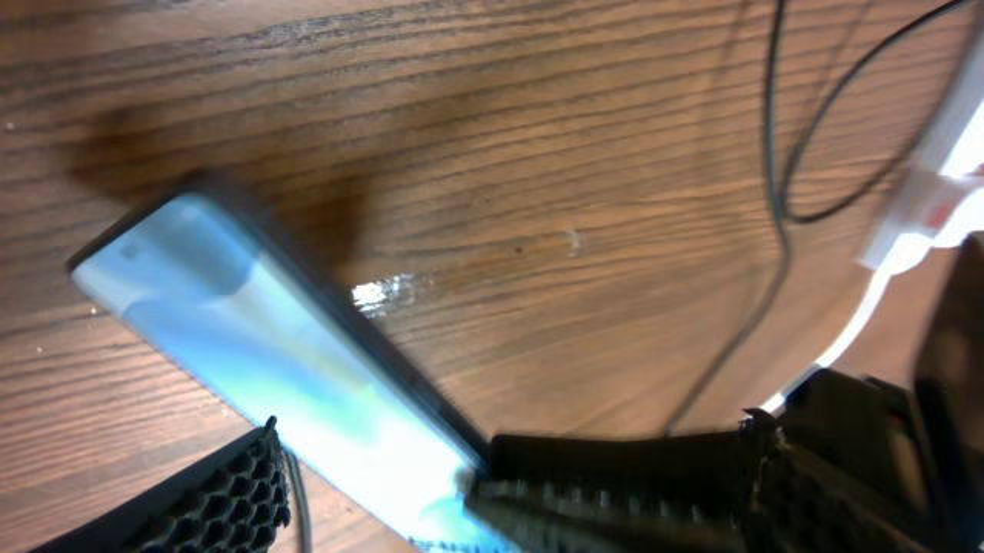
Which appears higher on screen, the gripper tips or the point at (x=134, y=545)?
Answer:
The gripper tips.
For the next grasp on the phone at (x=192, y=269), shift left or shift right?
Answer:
Left.
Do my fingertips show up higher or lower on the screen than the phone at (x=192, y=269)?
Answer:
Lower.
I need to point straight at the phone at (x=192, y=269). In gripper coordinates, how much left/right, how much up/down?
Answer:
Left 6.6 cm, then up 2.5 cm.
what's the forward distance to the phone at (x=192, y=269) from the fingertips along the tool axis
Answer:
3.0 cm.
